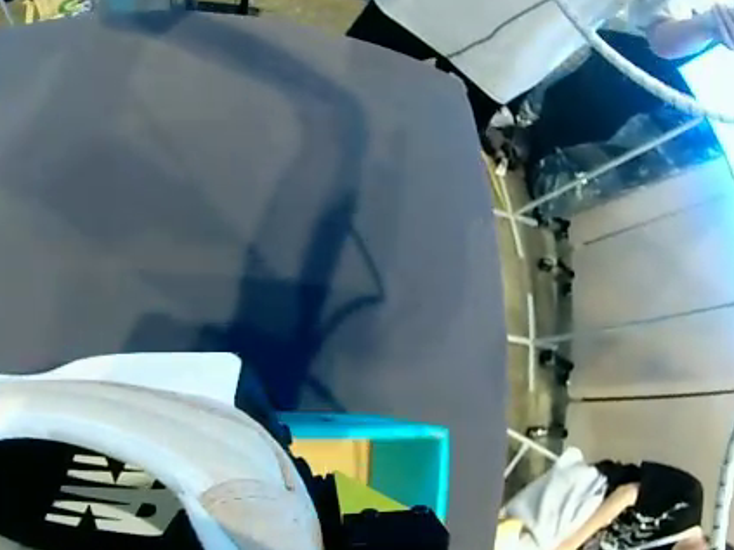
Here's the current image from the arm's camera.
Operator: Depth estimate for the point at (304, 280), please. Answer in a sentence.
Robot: Seen from the camera, the point at (304, 280) lies at a depth of 16.4 in.
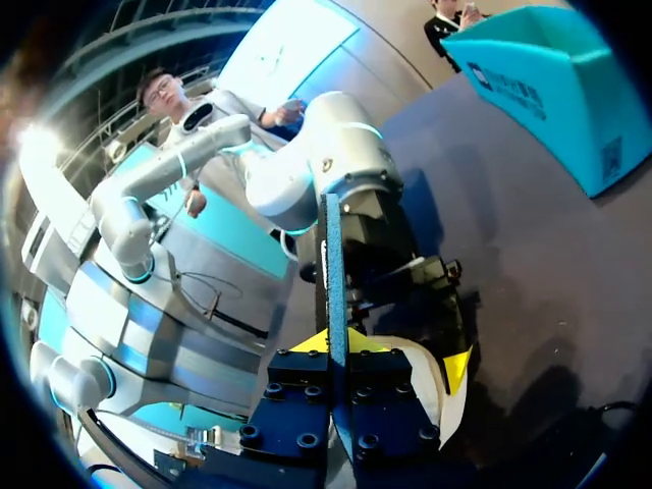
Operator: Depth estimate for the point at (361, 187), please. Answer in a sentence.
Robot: Seen from the camera, the point at (361, 187) lies at a depth of 7.6 in.
